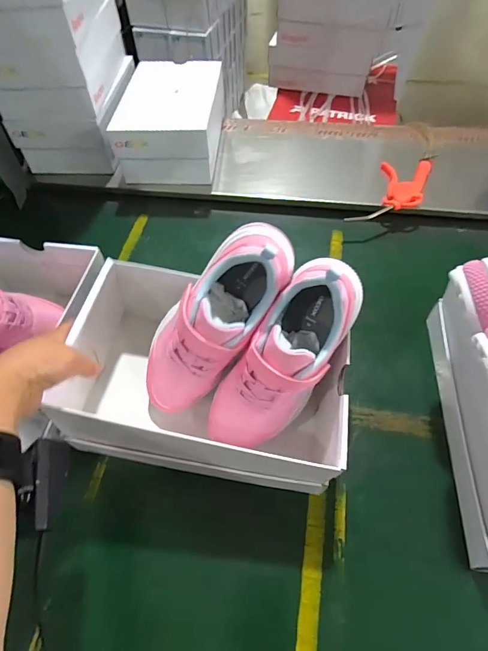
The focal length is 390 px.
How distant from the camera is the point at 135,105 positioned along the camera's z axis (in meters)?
0.704

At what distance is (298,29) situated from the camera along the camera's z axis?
1.106m

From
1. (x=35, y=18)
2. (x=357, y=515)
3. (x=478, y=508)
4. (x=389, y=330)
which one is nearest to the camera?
(x=478, y=508)

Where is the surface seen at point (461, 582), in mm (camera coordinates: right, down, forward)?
(223, 263, 397)

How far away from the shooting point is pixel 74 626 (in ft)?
1.251

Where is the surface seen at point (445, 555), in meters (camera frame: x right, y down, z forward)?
(0.212, 0.244, 0.410)

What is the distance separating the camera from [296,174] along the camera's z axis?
0.870m

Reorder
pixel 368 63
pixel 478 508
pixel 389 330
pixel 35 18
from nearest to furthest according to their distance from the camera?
pixel 478 508 < pixel 35 18 < pixel 389 330 < pixel 368 63

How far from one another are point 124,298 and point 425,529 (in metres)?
0.444

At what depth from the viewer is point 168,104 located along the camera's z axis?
2.293ft

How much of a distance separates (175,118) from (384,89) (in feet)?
2.834

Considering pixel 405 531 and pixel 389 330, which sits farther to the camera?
pixel 389 330

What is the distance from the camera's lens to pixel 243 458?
430mm

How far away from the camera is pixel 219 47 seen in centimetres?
182.9

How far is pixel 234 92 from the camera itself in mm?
2243

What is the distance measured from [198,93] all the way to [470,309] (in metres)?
0.614

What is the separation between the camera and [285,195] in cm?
89.4

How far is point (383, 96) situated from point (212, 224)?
0.875m

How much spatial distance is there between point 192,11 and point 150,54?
25.1 centimetres

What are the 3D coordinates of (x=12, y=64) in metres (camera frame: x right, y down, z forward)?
(-0.355, -0.401, 0.596)

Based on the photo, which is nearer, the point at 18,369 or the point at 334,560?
the point at 18,369

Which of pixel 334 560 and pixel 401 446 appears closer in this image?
pixel 334 560

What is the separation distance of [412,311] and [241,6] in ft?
6.953
